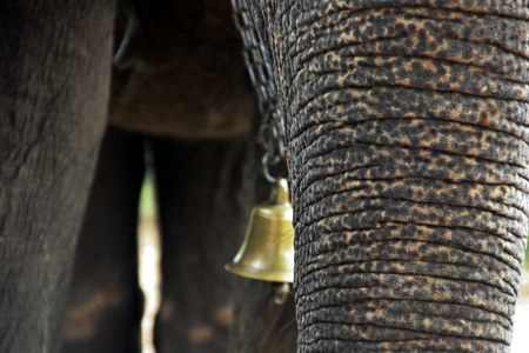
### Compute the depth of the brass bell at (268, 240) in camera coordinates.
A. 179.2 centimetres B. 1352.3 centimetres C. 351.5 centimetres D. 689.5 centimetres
A. 179.2 centimetres

